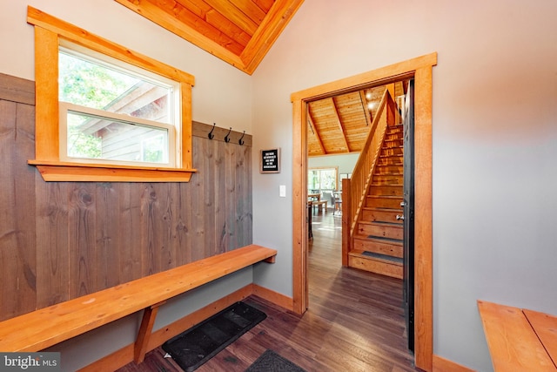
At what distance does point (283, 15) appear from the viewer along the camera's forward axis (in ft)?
6.82

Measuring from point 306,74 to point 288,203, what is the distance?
1286 mm

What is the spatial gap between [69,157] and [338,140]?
31.5 ft

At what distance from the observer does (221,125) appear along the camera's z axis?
2189 millimetres

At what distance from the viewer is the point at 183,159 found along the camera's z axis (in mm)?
1870

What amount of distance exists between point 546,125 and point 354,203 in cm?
252

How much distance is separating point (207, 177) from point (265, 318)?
1.49 meters

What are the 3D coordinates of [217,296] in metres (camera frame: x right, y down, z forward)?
(-0.62, 1.12, 2.14)

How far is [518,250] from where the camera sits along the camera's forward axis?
1232 mm

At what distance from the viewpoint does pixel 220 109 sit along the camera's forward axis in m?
2.19

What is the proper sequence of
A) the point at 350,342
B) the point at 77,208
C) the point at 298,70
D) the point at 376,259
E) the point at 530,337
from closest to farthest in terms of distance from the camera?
the point at 530,337, the point at 77,208, the point at 350,342, the point at 298,70, the point at 376,259

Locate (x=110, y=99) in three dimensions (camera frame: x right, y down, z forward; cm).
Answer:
(-123, -64, 155)

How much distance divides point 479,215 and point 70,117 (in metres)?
2.70

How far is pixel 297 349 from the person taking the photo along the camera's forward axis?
166 centimetres

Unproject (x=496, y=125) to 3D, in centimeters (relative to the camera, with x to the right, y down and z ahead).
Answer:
(132, -36, 127)

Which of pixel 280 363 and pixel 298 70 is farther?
pixel 298 70

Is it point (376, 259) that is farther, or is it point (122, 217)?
point (376, 259)

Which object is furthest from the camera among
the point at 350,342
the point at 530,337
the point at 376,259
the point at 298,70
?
the point at 376,259

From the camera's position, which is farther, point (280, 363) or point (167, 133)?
point (167, 133)

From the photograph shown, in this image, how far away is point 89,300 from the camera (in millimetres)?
1323

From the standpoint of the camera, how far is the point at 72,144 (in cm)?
139

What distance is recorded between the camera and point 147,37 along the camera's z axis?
1.68m

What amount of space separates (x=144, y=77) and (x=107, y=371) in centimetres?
219
